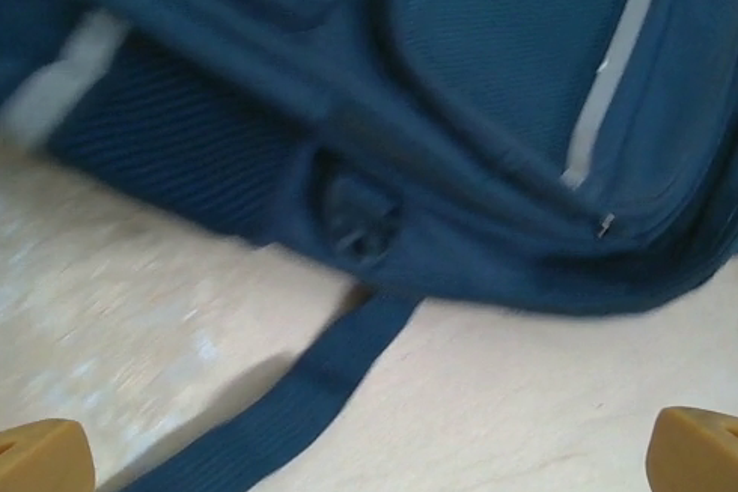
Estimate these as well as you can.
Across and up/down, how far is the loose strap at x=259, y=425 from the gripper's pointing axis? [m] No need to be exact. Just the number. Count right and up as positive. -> [-0.03, -0.07]
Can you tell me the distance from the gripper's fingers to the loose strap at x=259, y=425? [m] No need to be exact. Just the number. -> 0.11
